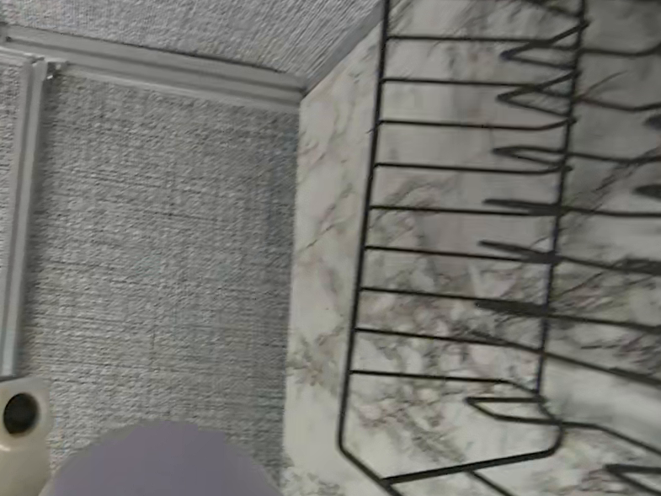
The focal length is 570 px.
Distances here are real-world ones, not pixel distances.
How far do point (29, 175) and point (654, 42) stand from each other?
0.679 metres

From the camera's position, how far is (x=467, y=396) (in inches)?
18.14

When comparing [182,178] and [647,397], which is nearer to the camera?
[647,397]

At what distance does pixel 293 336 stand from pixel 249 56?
385 mm

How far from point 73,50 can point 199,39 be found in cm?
18.1

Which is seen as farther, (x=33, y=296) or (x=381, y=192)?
(x=33, y=296)

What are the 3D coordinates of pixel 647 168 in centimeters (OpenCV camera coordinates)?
(15.9, -3.8, 36.0)

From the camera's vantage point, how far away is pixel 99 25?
73.3 cm

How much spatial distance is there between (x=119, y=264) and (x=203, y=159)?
0.652 feet

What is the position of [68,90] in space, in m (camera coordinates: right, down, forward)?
(-0.383, -0.220, 0.770)

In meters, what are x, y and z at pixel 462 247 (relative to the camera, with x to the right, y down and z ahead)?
(0.095, 0.000, 0.487)

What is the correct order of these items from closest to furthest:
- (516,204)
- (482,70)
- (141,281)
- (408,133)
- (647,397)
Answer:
1. (647,397)
2. (516,204)
3. (482,70)
4. (408,133)
5. (141,281)

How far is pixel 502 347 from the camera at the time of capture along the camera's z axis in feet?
1.435

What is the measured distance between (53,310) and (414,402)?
0.498 metres

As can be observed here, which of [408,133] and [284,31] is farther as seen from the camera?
[284,31]

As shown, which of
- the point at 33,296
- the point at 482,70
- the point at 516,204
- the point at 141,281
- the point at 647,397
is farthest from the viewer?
the point at 141,281

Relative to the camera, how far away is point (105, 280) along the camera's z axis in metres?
0.759

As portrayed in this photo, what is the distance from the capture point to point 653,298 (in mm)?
347

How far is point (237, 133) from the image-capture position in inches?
34.42

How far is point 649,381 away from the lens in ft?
1.126

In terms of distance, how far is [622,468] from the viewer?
34.9 centimetres

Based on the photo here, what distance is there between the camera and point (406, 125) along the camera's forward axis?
1.794 feet

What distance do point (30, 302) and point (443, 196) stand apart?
0.549 meters
